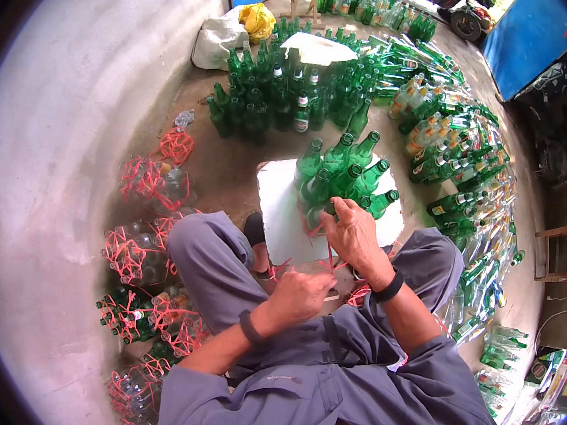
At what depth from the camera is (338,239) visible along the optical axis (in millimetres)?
343

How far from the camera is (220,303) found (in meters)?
0.381

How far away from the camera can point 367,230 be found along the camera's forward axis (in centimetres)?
33.8

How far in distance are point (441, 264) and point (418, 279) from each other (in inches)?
2.36

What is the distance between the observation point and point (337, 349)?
0.340 m

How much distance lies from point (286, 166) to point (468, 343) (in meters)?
1.345

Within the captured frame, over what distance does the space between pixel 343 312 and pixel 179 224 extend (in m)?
0.406

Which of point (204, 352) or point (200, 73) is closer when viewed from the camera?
point (204, 352)

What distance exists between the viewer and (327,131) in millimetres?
938

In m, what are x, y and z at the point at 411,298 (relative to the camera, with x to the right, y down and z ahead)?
(0.210, 0.145, 0.299)

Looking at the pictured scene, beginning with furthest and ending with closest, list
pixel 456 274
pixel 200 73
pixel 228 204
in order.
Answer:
1. pixel 200 73
2. pixel 228 204
3. pixel 456 274

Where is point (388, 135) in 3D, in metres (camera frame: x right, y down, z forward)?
(0.513, -0.386, 0.941)

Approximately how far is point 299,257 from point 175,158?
2.381 feet

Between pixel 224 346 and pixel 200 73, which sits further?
pixel 200 73

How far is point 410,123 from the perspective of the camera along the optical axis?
0.916 metres

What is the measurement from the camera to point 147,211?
2.654ft

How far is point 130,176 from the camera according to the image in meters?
0.634

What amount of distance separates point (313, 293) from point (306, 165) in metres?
0.314

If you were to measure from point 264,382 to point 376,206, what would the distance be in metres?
0.429

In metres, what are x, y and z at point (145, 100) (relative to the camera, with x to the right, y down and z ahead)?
(-0.650, -0.508, 0.760)

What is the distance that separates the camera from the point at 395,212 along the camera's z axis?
662mm

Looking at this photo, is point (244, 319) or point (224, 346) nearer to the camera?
point (224, 346)

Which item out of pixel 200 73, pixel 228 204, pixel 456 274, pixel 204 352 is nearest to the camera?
pixel 204 352
